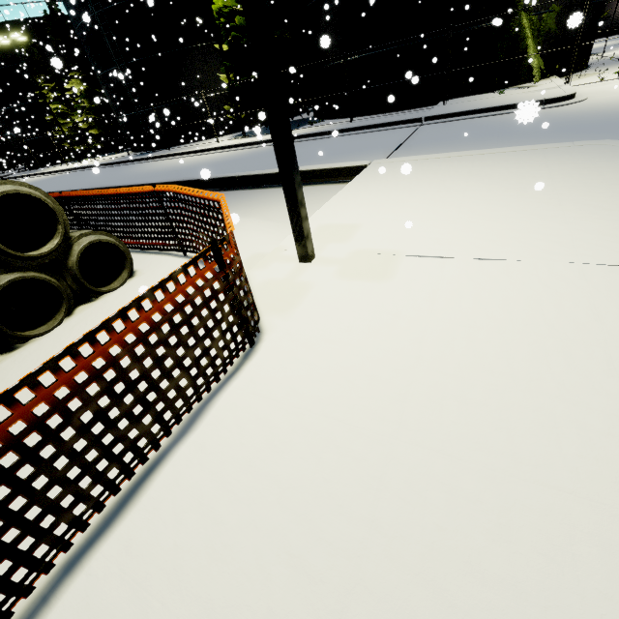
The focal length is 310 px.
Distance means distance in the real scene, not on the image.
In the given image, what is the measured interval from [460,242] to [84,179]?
2436 cm

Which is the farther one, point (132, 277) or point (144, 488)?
point (132, 277)

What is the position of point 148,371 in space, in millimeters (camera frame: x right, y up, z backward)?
(-1063, -412, -2043)

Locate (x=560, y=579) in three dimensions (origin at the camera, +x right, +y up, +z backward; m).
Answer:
(1.10, -1.18, -1.36)

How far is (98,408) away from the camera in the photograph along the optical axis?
1.79 meters

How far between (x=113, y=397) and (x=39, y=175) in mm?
38571

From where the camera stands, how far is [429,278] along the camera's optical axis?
3416mm

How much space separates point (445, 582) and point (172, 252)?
604 centimetres

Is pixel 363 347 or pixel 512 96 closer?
pixel 363 347

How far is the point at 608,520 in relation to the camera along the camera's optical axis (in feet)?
4.86

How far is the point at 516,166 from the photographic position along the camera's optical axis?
19.4 ft

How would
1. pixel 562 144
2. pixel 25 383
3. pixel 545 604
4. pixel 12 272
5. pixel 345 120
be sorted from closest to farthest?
pixel 545 604, pixel 25 383, pixel 12 272, pixel 562 144, pixel 345 120

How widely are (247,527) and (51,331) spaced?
4.24m

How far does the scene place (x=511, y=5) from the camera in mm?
14516

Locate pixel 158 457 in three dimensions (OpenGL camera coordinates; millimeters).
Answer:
(-1079, -1059, -2207)

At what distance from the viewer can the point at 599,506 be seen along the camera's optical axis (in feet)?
5.04

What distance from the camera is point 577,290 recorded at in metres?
2.83

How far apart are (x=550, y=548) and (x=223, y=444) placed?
6.25ft

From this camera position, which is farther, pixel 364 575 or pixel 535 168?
pixel 535 168

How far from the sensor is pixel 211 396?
2.59 metres

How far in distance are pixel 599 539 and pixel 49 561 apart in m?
2.84

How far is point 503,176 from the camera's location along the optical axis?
18.4 ft

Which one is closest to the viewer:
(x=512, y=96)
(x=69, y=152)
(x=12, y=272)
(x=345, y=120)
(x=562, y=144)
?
(x=12, y=272)
